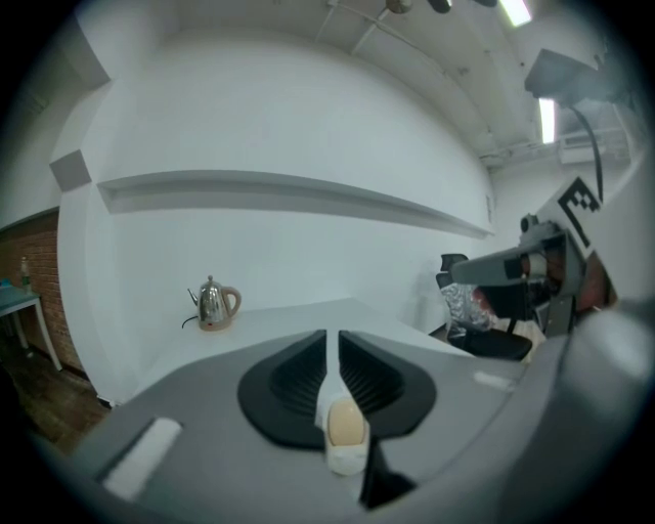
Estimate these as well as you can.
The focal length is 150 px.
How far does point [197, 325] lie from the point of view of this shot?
Approx. 53.3 cm.
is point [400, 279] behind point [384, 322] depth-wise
Yes.
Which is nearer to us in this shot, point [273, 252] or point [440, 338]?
Point [273, 252].
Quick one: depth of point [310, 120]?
Approx. 69.5 cm.
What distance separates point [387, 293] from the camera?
Approx. 117.3 cm.
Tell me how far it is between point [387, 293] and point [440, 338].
Approx. 123.4 cm.
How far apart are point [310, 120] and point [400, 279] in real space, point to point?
Approx. 130.2 cm.
